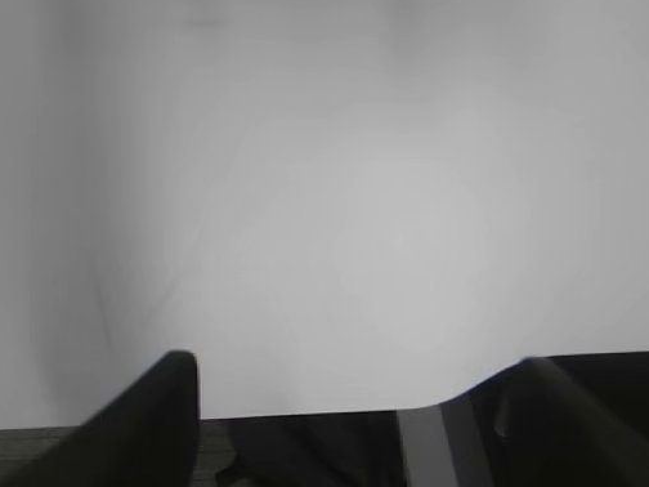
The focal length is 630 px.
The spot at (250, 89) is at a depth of 9 inches.
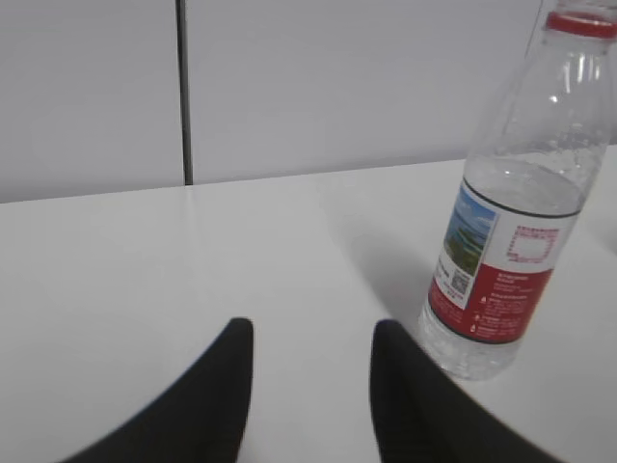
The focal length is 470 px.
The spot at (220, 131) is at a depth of 18 inches.
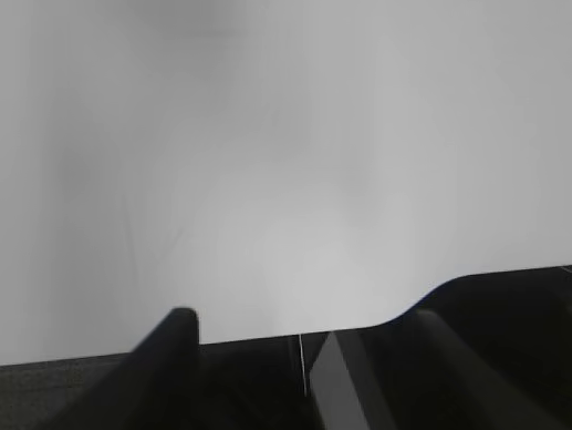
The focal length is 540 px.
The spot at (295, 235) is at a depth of 11 inches.
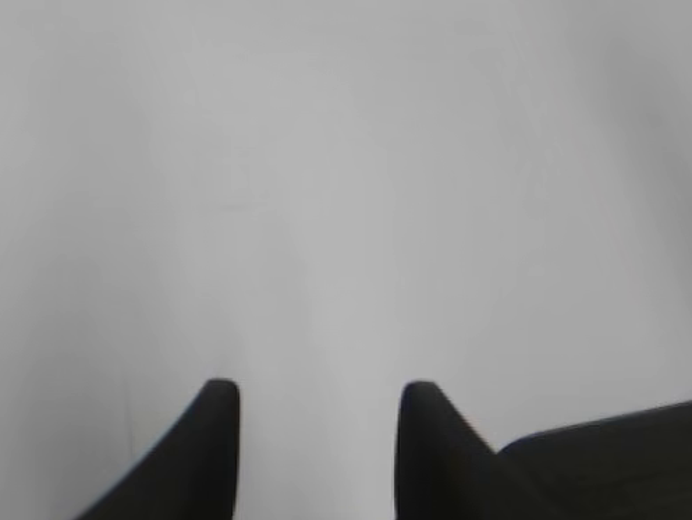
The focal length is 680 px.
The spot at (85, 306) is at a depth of 13 inches.
